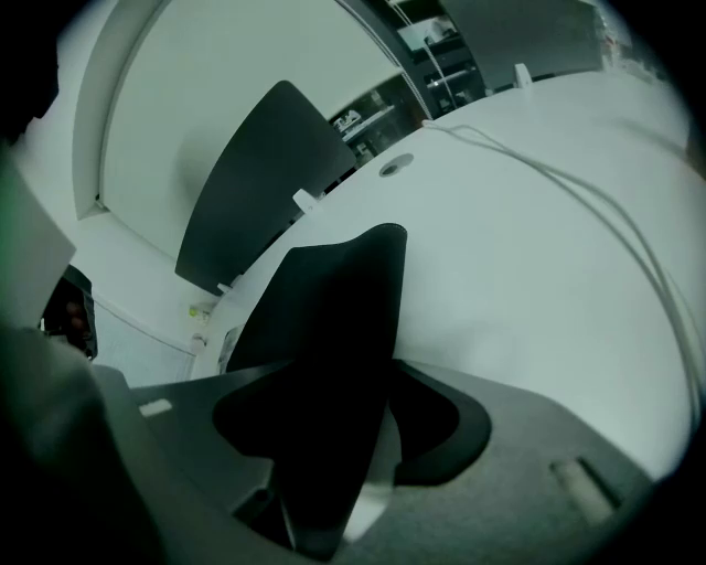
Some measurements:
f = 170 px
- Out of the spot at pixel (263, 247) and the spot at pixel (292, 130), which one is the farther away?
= spot at pixel (263, 247)
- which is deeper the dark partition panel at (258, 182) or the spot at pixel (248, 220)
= spot at pixel (248, 220)
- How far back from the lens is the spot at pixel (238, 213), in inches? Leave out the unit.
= 15.0
